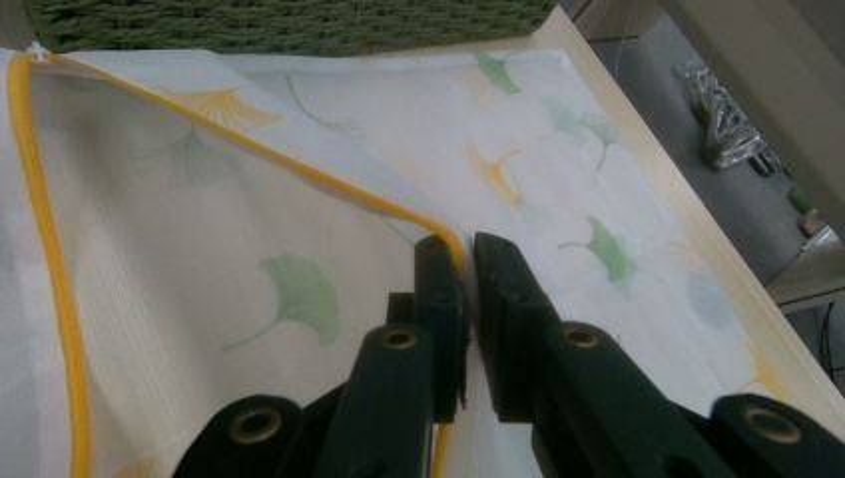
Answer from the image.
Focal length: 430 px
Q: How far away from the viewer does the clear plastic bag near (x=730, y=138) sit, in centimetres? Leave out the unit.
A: 175.5
